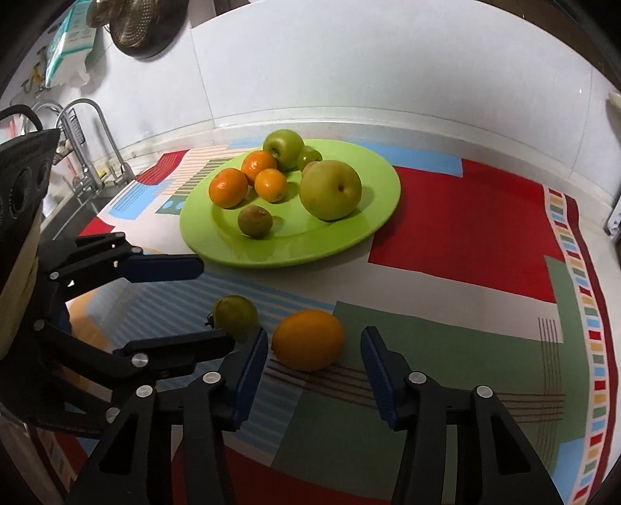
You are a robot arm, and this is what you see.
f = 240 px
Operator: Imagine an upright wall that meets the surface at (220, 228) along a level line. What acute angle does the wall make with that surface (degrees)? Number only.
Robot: 66
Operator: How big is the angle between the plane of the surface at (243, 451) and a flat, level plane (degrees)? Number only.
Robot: 0
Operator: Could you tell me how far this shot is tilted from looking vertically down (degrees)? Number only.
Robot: 43
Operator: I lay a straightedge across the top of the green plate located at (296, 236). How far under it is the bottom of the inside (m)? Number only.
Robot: 0.015
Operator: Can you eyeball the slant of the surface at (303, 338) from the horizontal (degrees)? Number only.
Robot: 19
